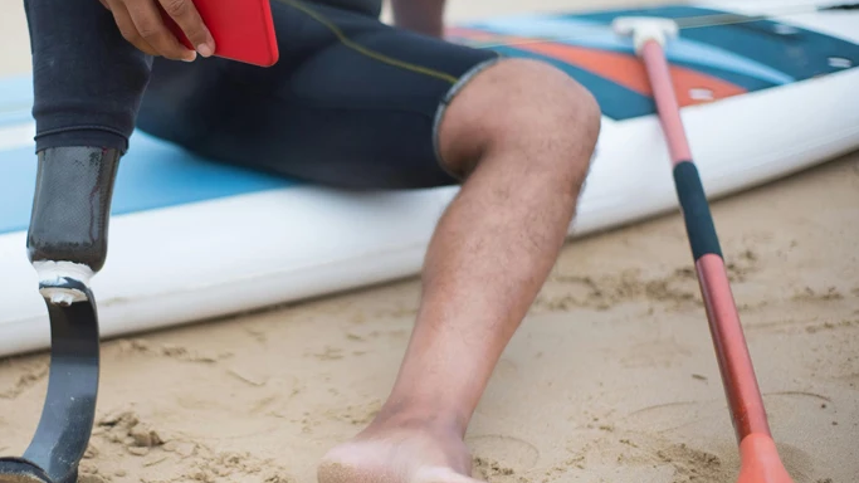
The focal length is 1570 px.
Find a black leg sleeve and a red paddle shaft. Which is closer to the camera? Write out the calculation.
Black leg sleeve: pixel (78, 54), depth ≈ 163.7 cm
Red paddle shaft: pixel (708, 254), depth ≈ 183.8 cm
Comparison: 163.7 < 183.8
Closer to the camera: black leg sleeve
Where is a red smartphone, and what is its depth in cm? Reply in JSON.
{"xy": [229, 13], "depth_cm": 155.1}
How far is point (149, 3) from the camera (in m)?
1.563
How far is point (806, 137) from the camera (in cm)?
252.7
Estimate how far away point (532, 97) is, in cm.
180.1
